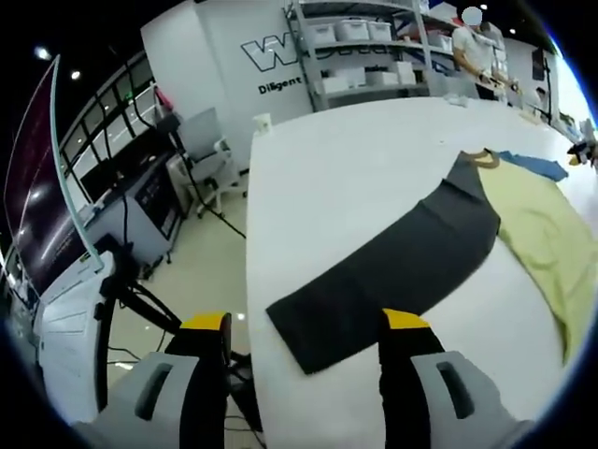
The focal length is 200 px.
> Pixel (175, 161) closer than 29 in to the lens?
No.
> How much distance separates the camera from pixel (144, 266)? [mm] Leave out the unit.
1528
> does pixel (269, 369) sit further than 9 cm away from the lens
Yes.
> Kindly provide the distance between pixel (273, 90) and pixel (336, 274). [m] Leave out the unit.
2.500
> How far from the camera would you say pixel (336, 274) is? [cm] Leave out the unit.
20.9
